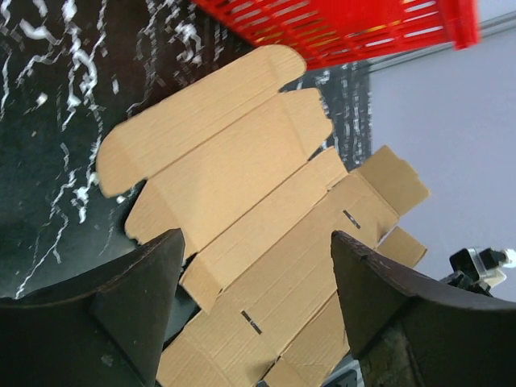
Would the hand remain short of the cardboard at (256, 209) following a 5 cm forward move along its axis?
Yes
